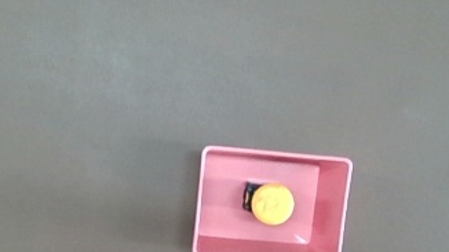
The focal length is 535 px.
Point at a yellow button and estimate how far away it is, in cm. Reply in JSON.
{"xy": [272, 205], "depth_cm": 50.0}
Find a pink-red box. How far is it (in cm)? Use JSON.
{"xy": [269, 251], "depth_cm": 55.4}
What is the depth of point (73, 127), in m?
0.569
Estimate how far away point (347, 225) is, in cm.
58.4
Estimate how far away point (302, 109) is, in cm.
56.9
